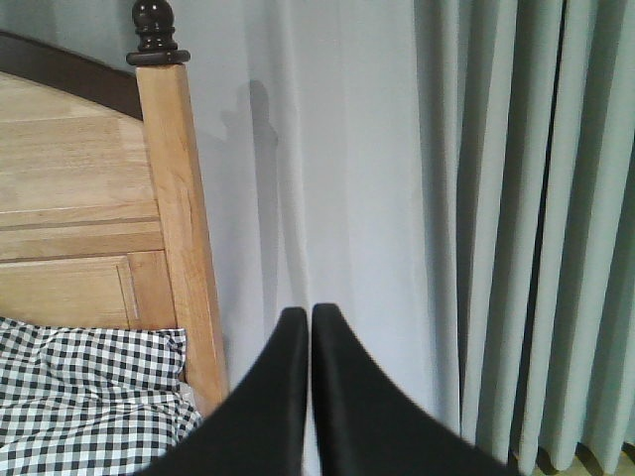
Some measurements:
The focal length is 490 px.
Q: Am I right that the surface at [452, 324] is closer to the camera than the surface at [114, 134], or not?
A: No.
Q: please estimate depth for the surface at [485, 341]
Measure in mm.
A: Approximately 1132 mm.
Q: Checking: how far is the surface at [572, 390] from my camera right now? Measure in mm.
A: Approximately 1147 mm.
